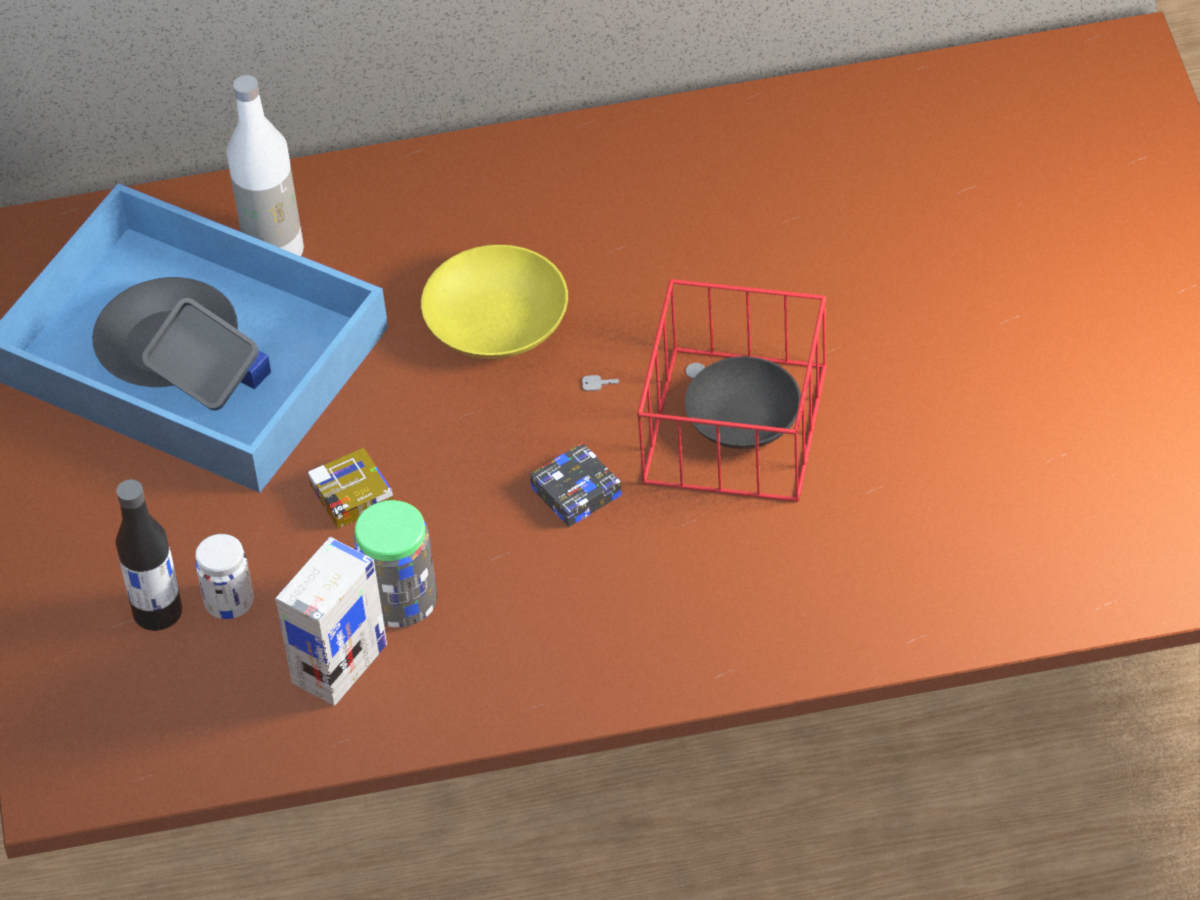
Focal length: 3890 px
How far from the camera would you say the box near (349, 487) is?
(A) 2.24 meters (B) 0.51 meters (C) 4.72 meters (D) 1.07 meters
(C) 4.72 meters
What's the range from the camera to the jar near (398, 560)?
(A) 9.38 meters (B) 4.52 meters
(B) 4.52 meters
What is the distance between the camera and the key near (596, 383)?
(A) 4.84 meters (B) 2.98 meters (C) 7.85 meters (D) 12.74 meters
(A) 4.84 meters
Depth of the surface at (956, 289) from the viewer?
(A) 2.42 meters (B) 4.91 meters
(B) 4.91 meters
